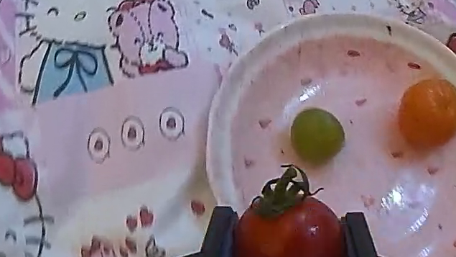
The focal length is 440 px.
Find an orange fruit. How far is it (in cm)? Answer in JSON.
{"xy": [429, 112], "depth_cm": 26.2}
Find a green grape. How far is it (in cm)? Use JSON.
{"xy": [317, 135], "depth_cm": 25.0}
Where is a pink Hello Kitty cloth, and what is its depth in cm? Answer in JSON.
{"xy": [67, 8], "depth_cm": 26.2}
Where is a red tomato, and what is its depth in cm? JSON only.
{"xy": [289, 254], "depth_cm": 9.8}
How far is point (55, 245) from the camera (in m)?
0.211
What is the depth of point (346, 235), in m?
0.107
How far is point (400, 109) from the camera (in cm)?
27.8
